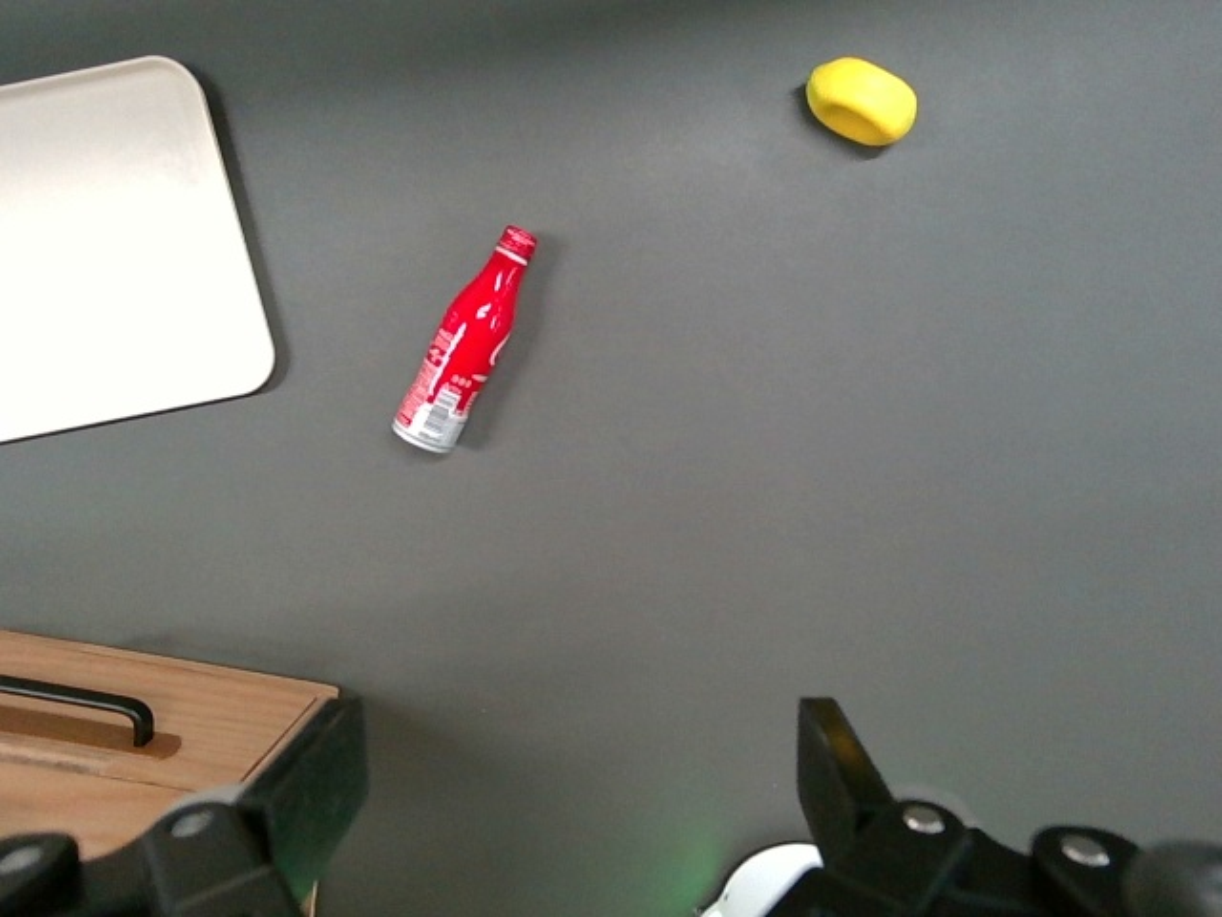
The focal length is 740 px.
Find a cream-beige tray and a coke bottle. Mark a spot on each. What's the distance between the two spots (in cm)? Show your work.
Cream-beige tray: at (104, 251), depth ≈ 60.4 cm
Coke bottle: at (461, 346), depth ≈ 57.9 cm
Gap across the image ≈ 31.5 cm
Depth gap = 60.4 - 57.9 = 2.5 cm
Distance = √(gap across the image² + depth gap²) = √(31.5² + 2.5²) = 31.6 cm
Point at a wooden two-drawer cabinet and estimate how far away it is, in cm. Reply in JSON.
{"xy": [117, 736], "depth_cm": 54.0}
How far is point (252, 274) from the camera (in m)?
0.61
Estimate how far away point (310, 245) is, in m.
0.60
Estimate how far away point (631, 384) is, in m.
0.63
